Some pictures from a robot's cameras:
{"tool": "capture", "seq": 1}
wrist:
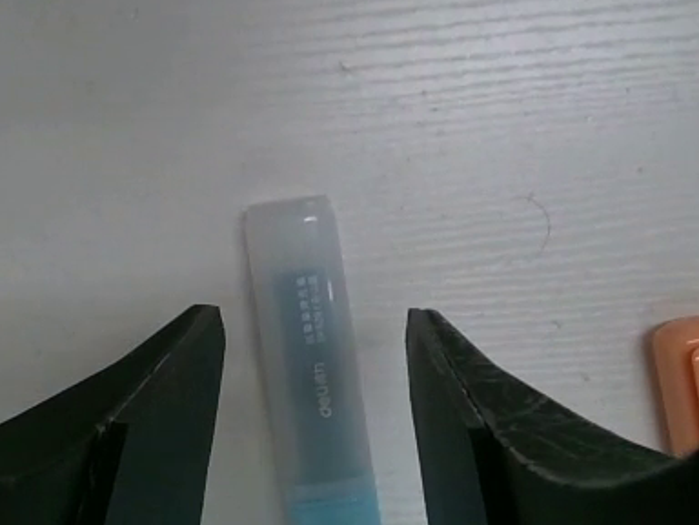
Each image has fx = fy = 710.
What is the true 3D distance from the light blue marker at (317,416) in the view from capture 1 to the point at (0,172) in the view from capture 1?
4.1 inches

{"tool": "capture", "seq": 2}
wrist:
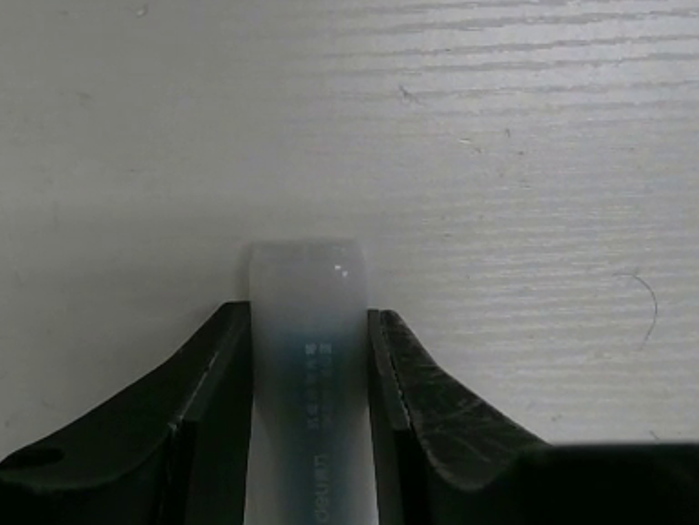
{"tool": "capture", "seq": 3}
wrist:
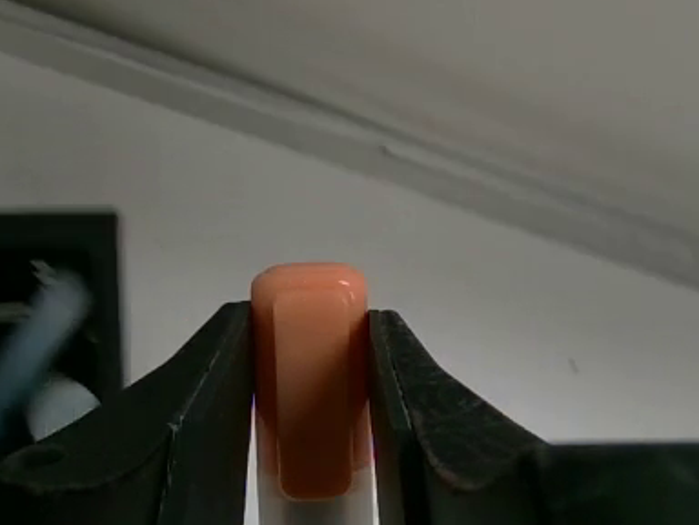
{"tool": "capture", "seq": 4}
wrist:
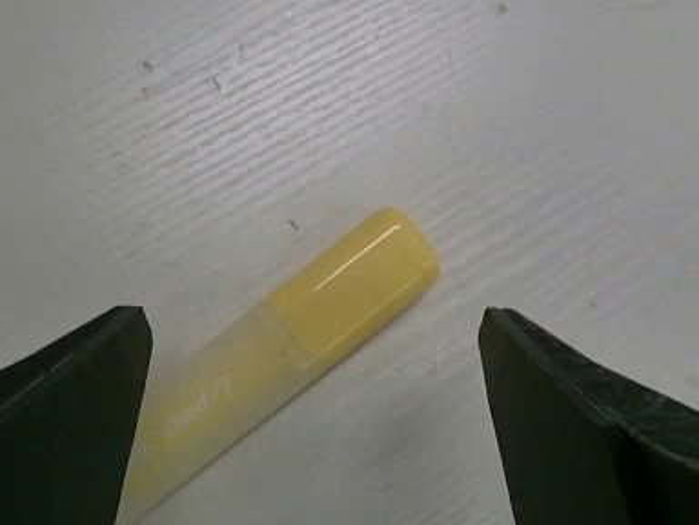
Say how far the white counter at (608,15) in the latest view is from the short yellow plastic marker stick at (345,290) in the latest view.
4.4 inches

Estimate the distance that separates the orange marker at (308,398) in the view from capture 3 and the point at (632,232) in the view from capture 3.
17.6 inches

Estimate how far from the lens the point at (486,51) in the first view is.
7.4 inches

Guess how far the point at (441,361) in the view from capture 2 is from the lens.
6.0 inches

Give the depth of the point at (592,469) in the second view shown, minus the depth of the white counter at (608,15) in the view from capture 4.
-6.8 inches

